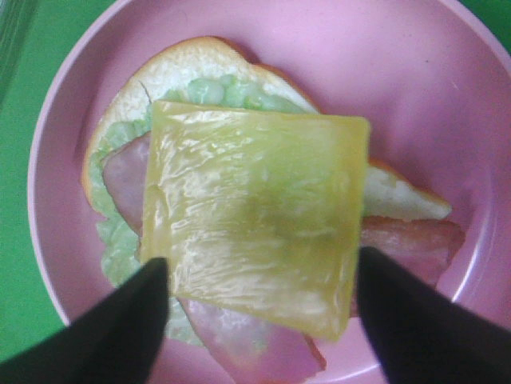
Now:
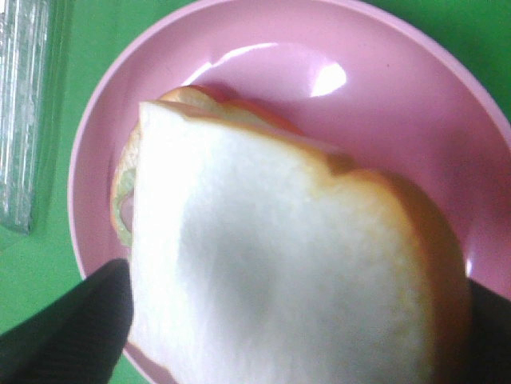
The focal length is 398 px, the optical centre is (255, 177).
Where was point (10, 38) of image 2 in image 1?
out of view
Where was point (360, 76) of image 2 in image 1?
[394, 67]
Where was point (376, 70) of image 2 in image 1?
[413, 63]
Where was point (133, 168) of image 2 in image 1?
[129, 122]
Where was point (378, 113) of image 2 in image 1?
[403, 107]
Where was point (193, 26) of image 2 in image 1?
out of view
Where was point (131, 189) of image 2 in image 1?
[119, 145]
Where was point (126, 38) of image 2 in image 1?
out of view
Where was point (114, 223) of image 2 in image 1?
[88, 182]
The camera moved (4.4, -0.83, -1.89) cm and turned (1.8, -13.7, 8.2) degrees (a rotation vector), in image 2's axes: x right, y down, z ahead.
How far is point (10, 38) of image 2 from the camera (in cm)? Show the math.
Match in image 1: out of view, so can't triangulate
Estimated depth ≈ 23.5 cm
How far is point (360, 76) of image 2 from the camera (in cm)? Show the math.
Match in image 1: (394, 67)
Lens distortion: small
Without the rotation = (394, 67) rotated by (-1.8, 13.7, -8.2) degrees = (491, 40)
Disparity in x = 491 − 360 = 131 px
Pixels from centre = 491 − 255 = 236 px
Depth = (focal length × move right − pixels from centre × move ahead) ÷ disparity = (398 × 4.4 − 236 × (-1.89)) ÷ 131 = (1751.2 − (-446.04)) ÷ 131 = 2197.24 ÷ 131 = 16.8 cm
